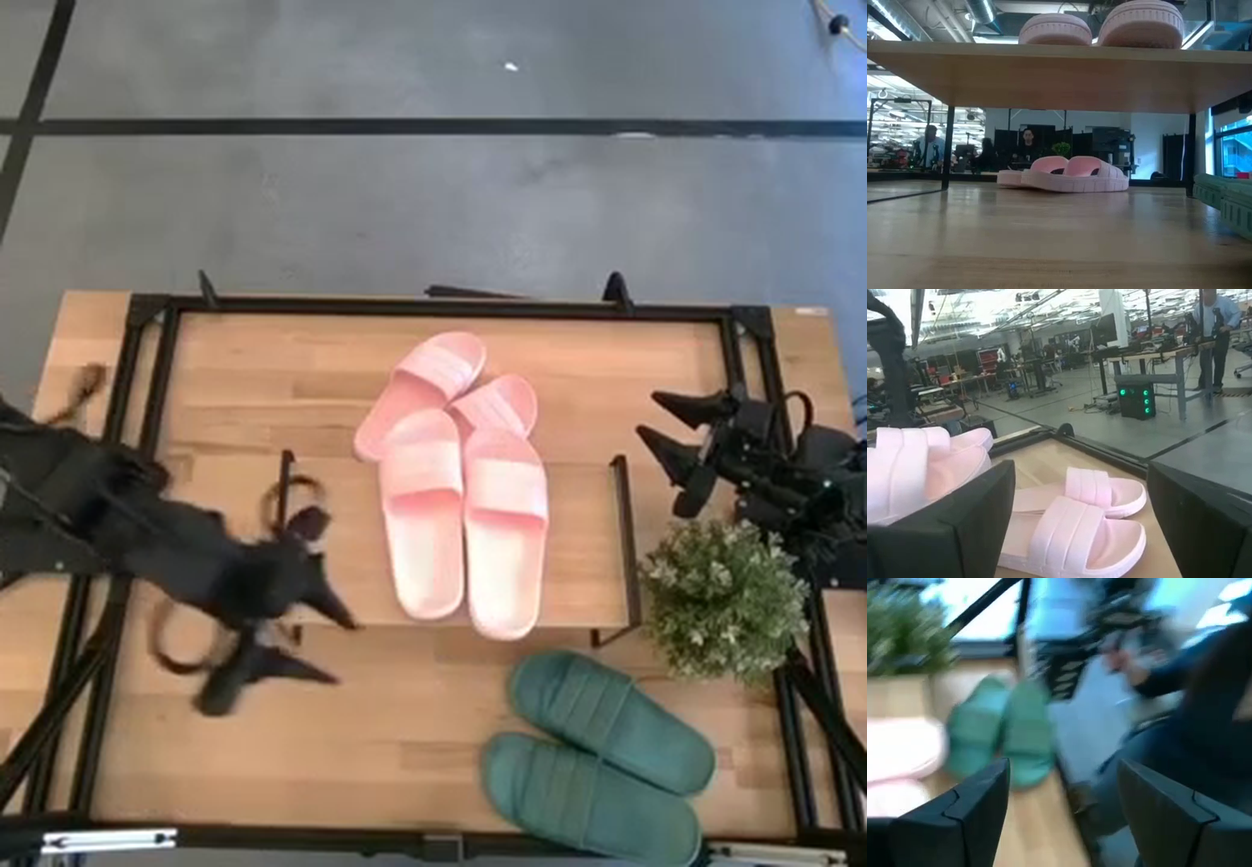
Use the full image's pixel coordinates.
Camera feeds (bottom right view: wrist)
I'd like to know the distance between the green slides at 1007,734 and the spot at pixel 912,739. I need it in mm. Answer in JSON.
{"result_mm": 208}
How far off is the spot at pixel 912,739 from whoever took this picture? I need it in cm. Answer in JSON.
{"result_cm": 29.7}
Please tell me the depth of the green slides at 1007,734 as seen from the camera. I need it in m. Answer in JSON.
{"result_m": 0.490}
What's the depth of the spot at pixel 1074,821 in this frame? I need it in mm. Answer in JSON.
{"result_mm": 473}
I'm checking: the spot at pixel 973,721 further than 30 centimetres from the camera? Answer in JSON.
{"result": true}
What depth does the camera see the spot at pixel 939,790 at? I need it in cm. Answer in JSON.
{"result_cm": 43.4}
